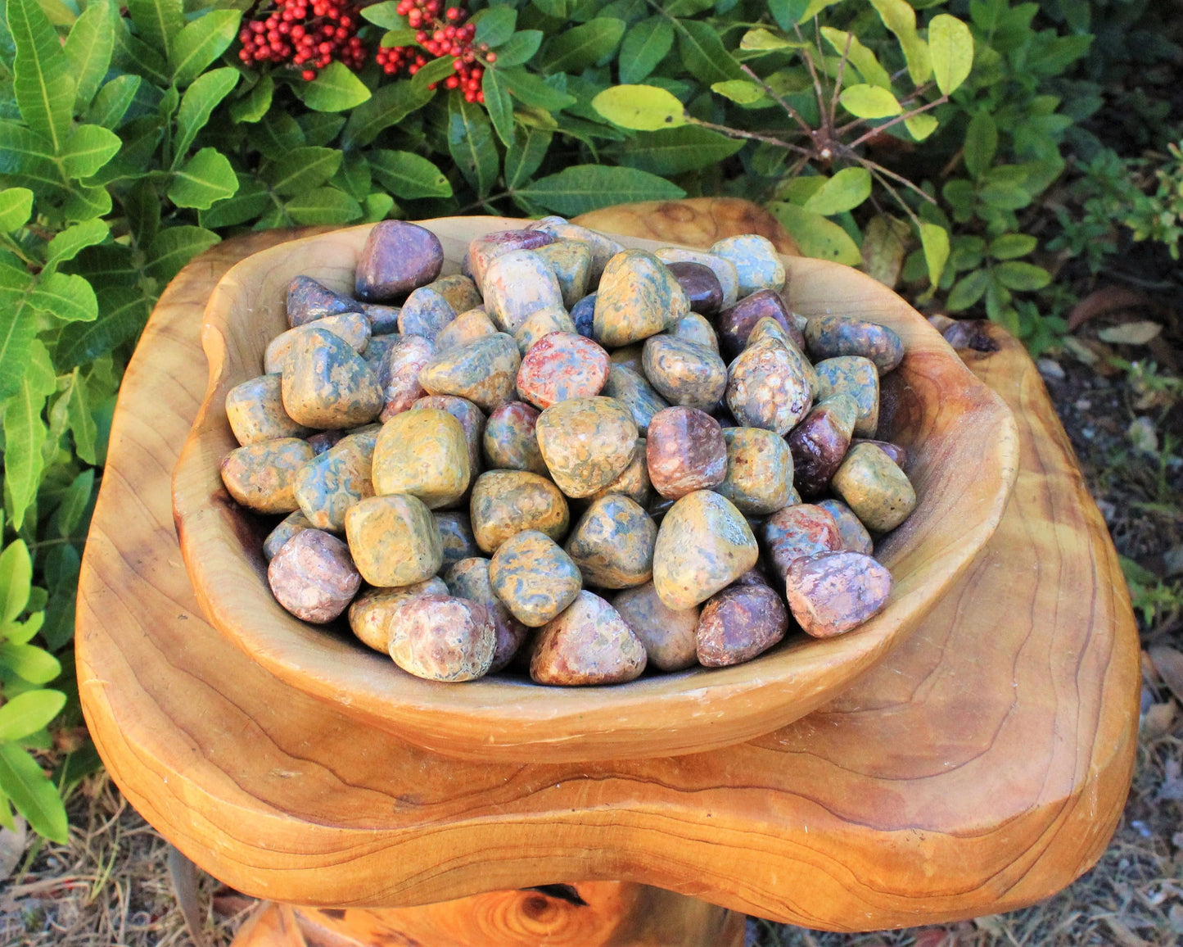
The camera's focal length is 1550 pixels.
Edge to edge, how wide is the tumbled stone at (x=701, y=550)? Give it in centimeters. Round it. 2 centimeters
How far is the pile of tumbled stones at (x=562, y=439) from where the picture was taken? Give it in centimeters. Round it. 39 centimeters
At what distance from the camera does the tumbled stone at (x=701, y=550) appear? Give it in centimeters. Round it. 38 centimeters
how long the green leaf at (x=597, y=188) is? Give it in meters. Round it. 0.06 meters
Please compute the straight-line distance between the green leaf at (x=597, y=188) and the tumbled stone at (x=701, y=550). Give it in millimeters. 208 millimeters
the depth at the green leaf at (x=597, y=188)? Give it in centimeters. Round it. 55 centimeters
